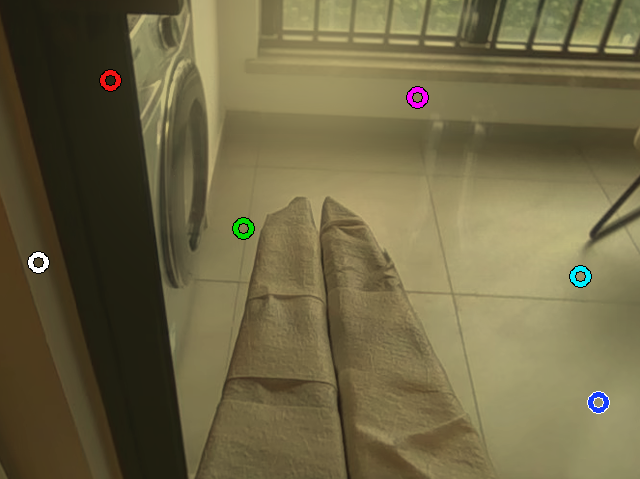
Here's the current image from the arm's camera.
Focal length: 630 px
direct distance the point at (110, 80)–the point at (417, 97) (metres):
1.6
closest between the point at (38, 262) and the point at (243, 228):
point at (38, 262)
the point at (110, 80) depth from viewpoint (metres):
0.6
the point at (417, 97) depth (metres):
2.1
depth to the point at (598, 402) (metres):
1.5
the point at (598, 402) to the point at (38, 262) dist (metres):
1.3
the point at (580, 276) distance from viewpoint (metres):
1.7
